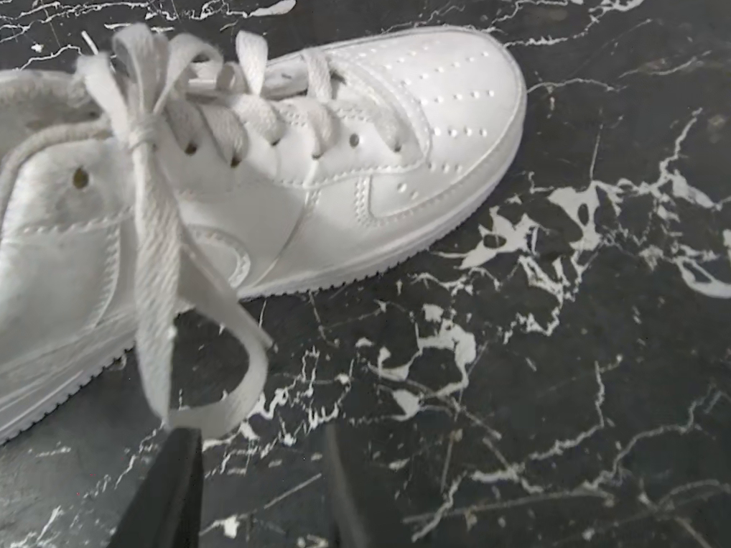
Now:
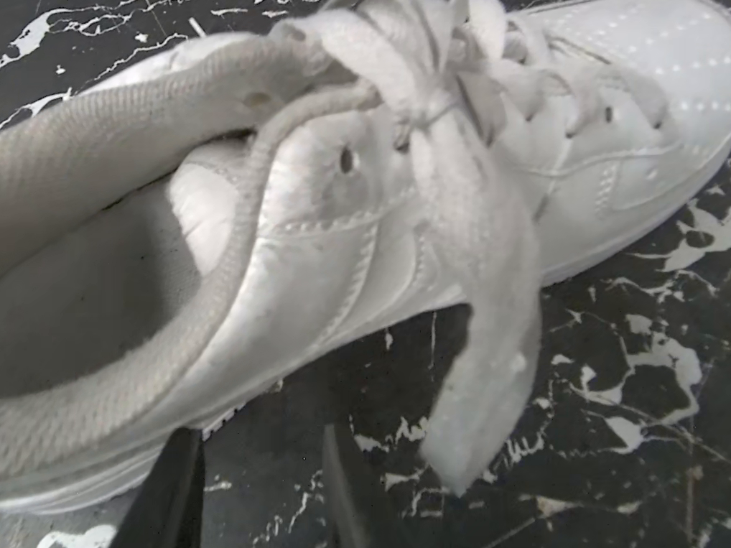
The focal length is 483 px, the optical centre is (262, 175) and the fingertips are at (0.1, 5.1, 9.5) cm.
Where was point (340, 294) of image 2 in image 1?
[97, 284]
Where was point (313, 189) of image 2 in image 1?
[47, 201]
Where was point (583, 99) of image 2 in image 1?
[317, 128]
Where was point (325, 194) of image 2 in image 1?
[59, 205]
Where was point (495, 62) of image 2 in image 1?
[245, 98]
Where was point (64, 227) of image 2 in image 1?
out of view
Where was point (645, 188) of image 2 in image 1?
[399, 199]
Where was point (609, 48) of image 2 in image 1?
[385, 81]
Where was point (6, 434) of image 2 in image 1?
out of view
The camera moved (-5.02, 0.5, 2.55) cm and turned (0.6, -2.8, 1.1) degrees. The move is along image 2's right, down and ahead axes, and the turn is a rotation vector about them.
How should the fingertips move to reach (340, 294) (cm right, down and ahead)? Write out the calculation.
In image 1: (97, 284)
Lens distortion: small
Corrected for the turn = (97, 284) rotated by (-0.6, 2.8, -1.1) degrees = (125, 291)
Parallax in x = 125 - 340 = -215 px
Pixels from centre = 125 - 262 = -137 px
Depth = (focal length * move right - pixels from centre * move ahead) / parallax = (483 * (-5.02) - (-137) * 2.55) / (-215) = (-2424.66 - (-349.35)) / (-215) = -2075.31 / (-215) = 9.7 cm
Right of the camera ~ 1.5 cm
Down from the camera ~ 2.2 cm
From the fingertips = (right, down, depth) - fingertips = (1.5, 2.2, 9.7) - (0.1, 5.1, 9.5) = (1.4, -2.9, 0.2) cm
Would the fingertips close on that exact spot? no
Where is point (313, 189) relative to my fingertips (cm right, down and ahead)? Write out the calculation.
In image 1: (47, 201)
Lens distortion: small
Corrected for the turn = (47, 201) rotated by (-0.6, 2.8, -1.1) degrees = (75, 209)
Parallax in x = 75 - 313 = -238 px
Pixels from centre = 75 - 262 = -187 px
Depth = (focal length * move right - pixels from centre * move ahead) / parallax = (483 * (-5.02) - (-187) * 2.55) / (-238) = (-2424.66 - (-476.85)) / (-238) = -1947.81 / (-238) = 8.2 cm
Right of the camera = (x - centre x) * depth / focal length = (313 - 262) * 8.2 / 483 = 0.9 cm
Down from the camera = (y - centre y) * depth / focal length = (189 - 175) * 8.2 / 483 = 0.2 cm
From the fingertips = (right, down, depth) - fingertips = (0.9, 0.2, 8.2) - (0.1, 5.1, 9.5) = (0.8, -4.9, -1.3) cm
Would the fingertips close on that exact spot? no
